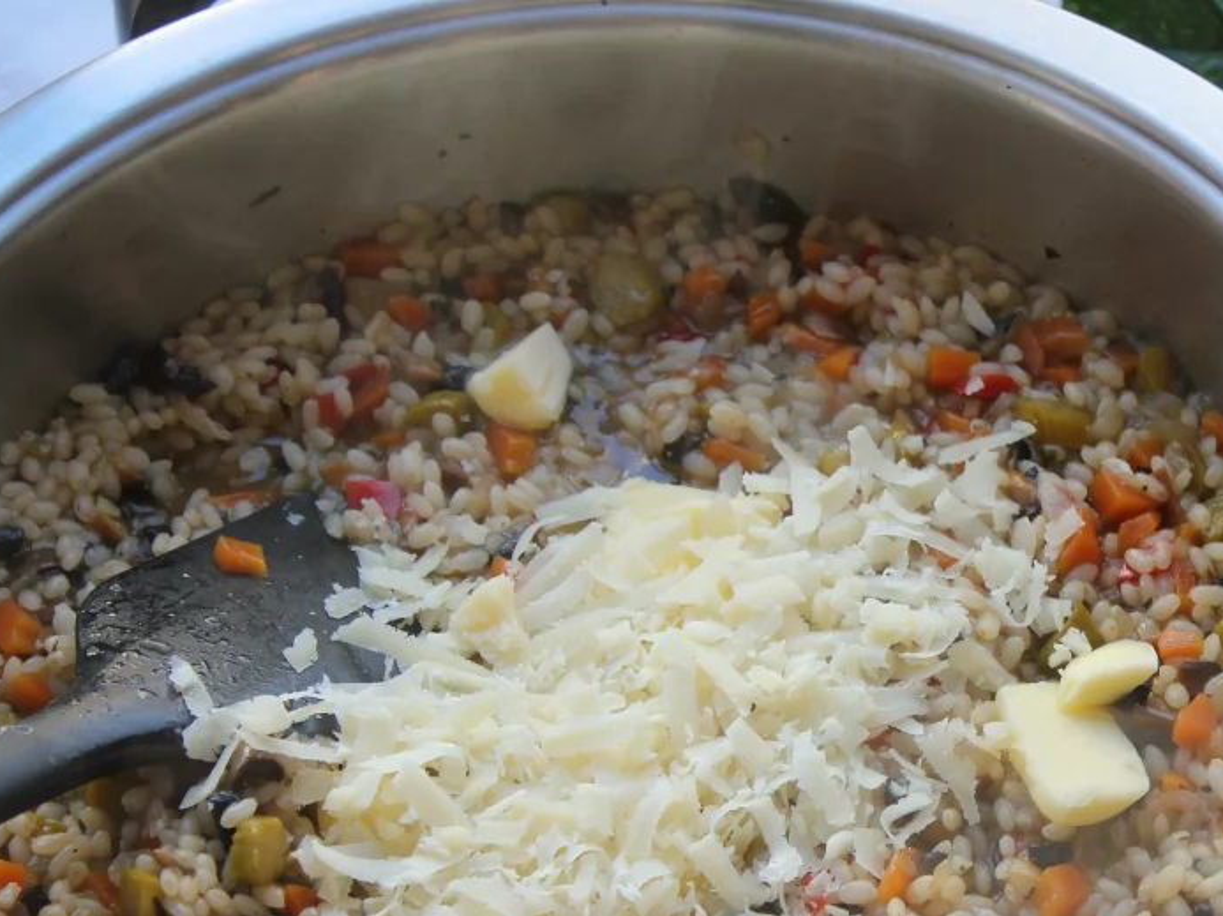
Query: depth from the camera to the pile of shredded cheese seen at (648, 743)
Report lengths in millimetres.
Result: Maybe 502 millimetres.
